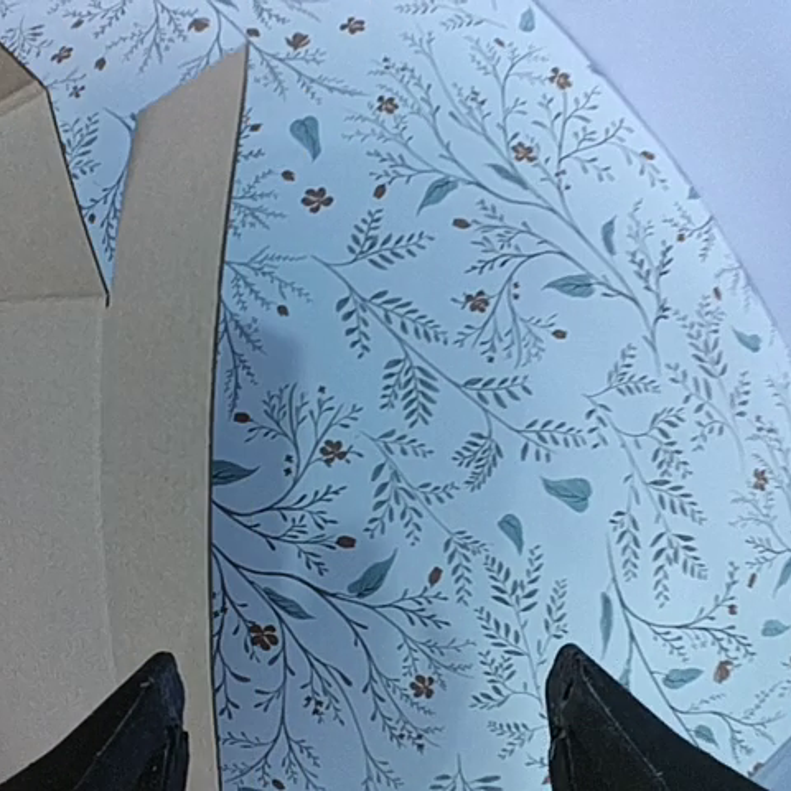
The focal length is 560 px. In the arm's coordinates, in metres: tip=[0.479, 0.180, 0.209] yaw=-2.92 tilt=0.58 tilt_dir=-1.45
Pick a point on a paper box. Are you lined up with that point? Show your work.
Paper box: pixel (20, 412)
Where the gripper would land: (339, 548)
Gap right in the image ~ -0.134 m
Gap up in the image ~ 0.063 m
Image right, in the arm's axes = (cos(yaw), sin(yaw)) = (cos(-2.92), sin(-2.92)) = (-0.976, -0.220)
Image up, in the arm's axes = (-sin(yaw), cos(yaw)) = (0.220, -0.976)
Move = gap right * image right + gap up * image up = -0.134 * (-0.976, -0.220) + 0.063 * (0.220, -0.976) = (0.145, -0.032) m
New position = tip + move = (0.479, 0.180) + (0.145, -0.032) = (0.624, 0.148) m
Distance to move = sqrt(0.145**2 + (-0.032)**2) = 0.148 m
Lined up (within 0.02 m)? 0.148 >= 0.02, so no
